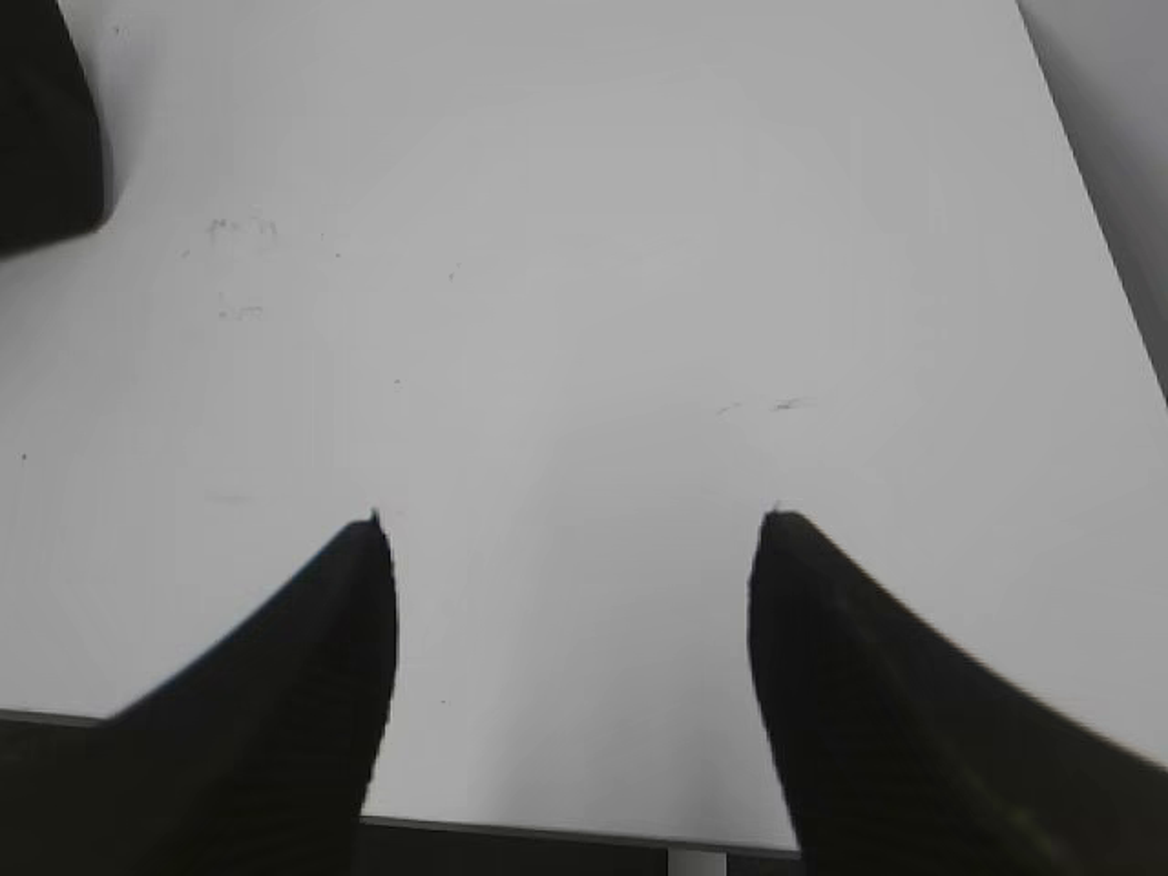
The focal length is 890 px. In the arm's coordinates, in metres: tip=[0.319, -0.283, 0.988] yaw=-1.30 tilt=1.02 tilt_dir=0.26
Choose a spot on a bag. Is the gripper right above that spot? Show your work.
Bag: at (48, 128)
Spot straight below the gripper: (550, 841)
Offset right in the picture ≈ -0.223 m
Offset up in the picture ≈ 0.279 m
Picture right, in the arm's axes = (cos(yaw), sin(yaw)) = (cos(-1.30), sin(-1.30)) = (0.267, -0.964)
Picture up, in the arm's axes = (-sin(yaw), cos(yaw)) = (0.964, 0.267)
Move = offset right × picture right + offset up × picture up = -0.223 × (0.267, -0.964) + 0.279 × (0.964, 0.267) = (0.209, 0.289) m
New position = tip + move = (0.319, -0.283) + (0.209, 0.289) = (0.528, 0.006) m
Distance to move = √(0.209² + 0.289²) = 0.357 m
Lined up (within 0.02 m)? 0.357 ≥ 0.02, so no
